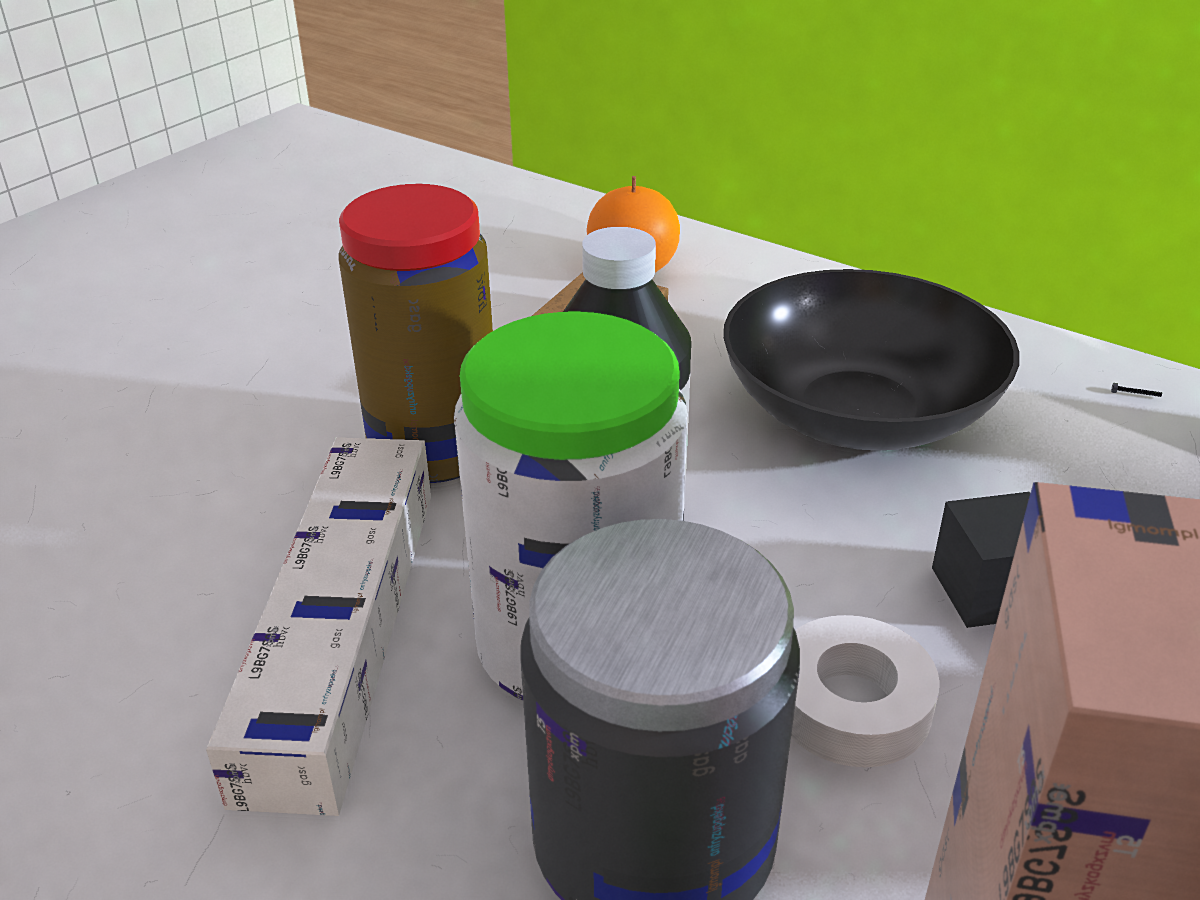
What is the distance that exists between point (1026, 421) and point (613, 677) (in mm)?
389

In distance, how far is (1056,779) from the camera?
24.8cm

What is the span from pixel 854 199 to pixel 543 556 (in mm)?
778

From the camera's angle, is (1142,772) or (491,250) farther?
(491,250)

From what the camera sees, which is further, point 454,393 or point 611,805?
point 454,393

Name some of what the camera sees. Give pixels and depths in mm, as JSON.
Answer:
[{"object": "jar", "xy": [559, 455], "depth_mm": 413}]

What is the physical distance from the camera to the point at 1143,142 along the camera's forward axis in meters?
0.945

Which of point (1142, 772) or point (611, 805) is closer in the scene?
point (1142, 772)

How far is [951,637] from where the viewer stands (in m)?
0.524

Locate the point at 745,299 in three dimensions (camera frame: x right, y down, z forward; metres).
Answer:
(0.081, -0.084, 0.672)

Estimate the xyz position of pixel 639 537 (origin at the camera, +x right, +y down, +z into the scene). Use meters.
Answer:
(0.013, 0.029, 0.396)

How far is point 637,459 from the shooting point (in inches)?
16.60

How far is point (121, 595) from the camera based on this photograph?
1.803 feet

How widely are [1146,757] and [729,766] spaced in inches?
5.57

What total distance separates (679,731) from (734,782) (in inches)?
1.15

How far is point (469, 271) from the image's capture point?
552 mm

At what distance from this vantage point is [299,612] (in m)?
0.488

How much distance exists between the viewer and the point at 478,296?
565mm
